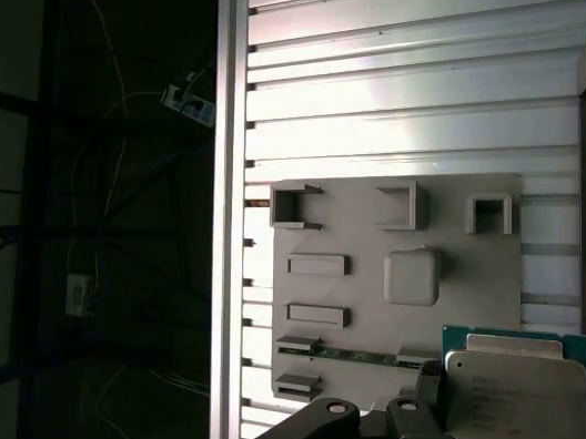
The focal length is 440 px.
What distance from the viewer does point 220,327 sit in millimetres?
400

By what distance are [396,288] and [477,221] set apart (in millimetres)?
127

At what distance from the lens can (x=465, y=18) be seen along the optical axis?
0.335 metres

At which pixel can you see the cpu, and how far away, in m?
(517, 412), 0.146 m

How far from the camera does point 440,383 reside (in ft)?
0.503

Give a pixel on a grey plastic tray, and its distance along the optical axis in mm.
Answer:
(351, 242), 361 mm

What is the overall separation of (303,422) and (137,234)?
1.467 m

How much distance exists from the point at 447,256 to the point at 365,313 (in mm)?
79

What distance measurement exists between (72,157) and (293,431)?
169.6 cm

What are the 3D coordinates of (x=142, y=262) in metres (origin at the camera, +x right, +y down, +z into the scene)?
(-0.496, 0.141, 1.481)

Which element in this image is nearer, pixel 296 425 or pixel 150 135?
pixel 296 425

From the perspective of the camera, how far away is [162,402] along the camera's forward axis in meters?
1.436

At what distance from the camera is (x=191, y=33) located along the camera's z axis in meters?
1.401

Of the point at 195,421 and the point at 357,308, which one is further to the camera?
the point at 195,421

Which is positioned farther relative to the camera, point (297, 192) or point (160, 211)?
point (160, 211)

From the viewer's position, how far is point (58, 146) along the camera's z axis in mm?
1620

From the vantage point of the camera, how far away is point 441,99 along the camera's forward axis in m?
0.343

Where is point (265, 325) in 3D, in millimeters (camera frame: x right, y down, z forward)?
(-24, 95, 399)

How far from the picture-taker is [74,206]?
1590 mm
